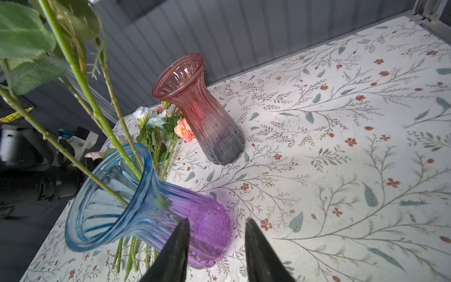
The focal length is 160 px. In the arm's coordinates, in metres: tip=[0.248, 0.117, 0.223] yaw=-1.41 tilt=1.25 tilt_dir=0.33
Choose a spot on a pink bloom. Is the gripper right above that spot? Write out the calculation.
Pink bloom: pixel (182, 129)
Where the gripper would land: (276, 265)
Offset right in the image ~ -0.186 m
Offset up in the image ~ 0.304 m
Image right, in the arm's axes = (cos(yaw), sin(yaw)) = (cos(-1.41), sin(-1.41)) = (0.160, -0.987)
Image up, in the arm's axes = (-sin(yaw), cos(yaw)) = (0.987, 0.160)
Move = offset right * image right + offset up * image up = -0.186 * (0.160, -0.987) + 0.304 * (0.987, 0.160) = (0.270, 0.232) m
New position = tip + move = (0.248, 0.117) + (0.270, 0.232) = (0.518, 0.349) m
Distance to move = sqrt(0.270**2 + 0.232**2) = 0.356 m
Lined up (within 0.02 m)? 0.356 >= 0.02, so no
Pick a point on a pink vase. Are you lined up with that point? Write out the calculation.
Pink vase: pixel (209, 126)
Where the gripper would land: (276, 265)
Offset right in the image ~ -0.056 m
Offset up in the image ~ 0.189 m
Image right, in the arm's axes = (cos(yaw), sin(yaw)) = (cos(-1.41), sin(-1.41)) = (0.160, -0.987)
Image up, in the arm's axes = (-sin(yaw), cos(yaw)) = (0.987, 0.160)
Move = offset right * image right + offset up * image up = -0.056 * (0.160, -0.987) + 0.189 * (0.987, 0.160) = (0.178, 0.086) m
New position = tip + move = (0.248, 0.117) + (0.178, 0.086) = (0.426, 0.203) m
Distance to move = sqrt(0.178**2 + 0.086**2) = 0.198 m
Lined up (within 0.02 m)? 0.198 >= 0.02, so no
